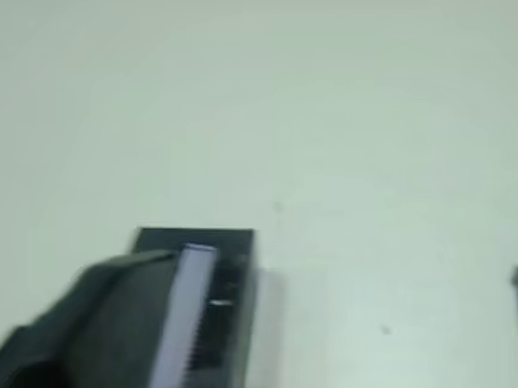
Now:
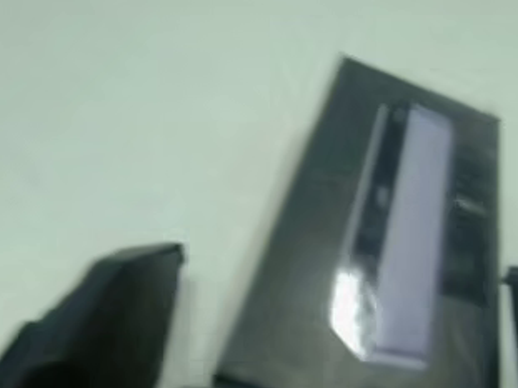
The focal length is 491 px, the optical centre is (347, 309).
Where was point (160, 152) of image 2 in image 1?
hidden
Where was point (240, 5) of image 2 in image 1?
[87, 222]
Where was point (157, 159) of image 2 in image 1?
hidden
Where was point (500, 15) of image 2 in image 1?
[288, 149]
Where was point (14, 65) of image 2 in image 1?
out of view
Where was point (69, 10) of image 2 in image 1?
out of view
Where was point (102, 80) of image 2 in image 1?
out of view
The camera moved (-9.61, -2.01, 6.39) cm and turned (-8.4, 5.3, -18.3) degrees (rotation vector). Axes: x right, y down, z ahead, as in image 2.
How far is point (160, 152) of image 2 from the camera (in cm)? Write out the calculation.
In image 1: hidden, so can't triangulate
Depth ≈ 13.0 cm
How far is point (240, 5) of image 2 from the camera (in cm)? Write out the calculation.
In image 1: (87, 222)
Lens distortion: small
With the camera's turn undone = (87, 222) rotated by (8.4, -5.3, 18.3) degrees = (69, 44)
Shift in x = 69 − 240 = -171 px
Pixels from centre = 69 − 347 = -278 px
Depth = (focal length × move right − pixels from centre × move ahead) / shift = (491 × (-9.61) − (-278) × 6.39) / (-171) = (-4718.51 − (-1776.42)) / (-171) = -2942.09 / (-171) = 17.2 cm
